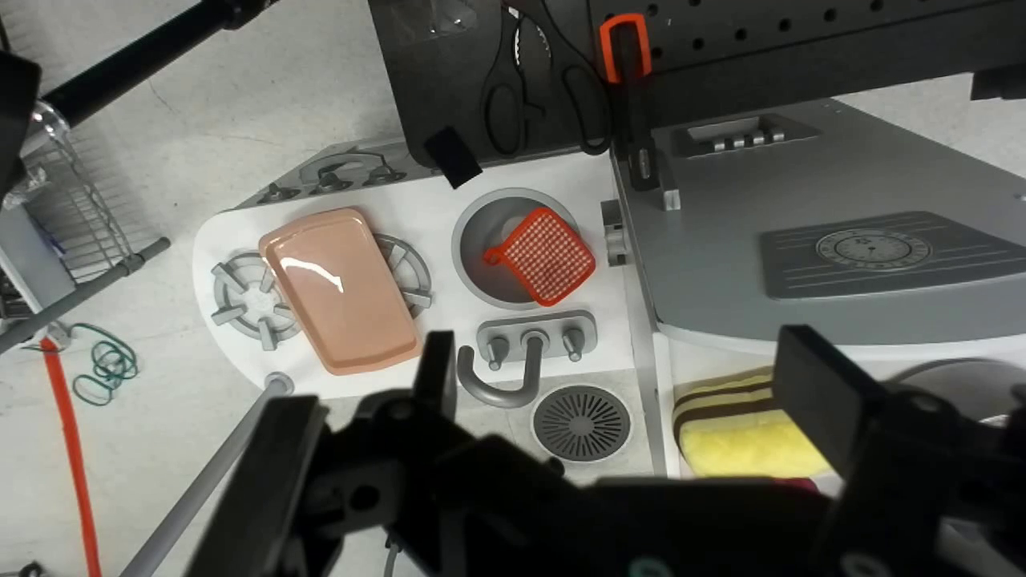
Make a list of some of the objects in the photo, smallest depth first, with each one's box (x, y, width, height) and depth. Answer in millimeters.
- yellow striped cloth: [673, 368, 157, 110], 307 mm
- black scissors: [481, 0, 131, 157], 399 mm
- red mesh strainer: [484, 207, 112, 100], 748 mm
- toy kitchen: [193, 100, 833, 377], 758 mm
- green cable: [69, 323, 70, 83], 1471 mm

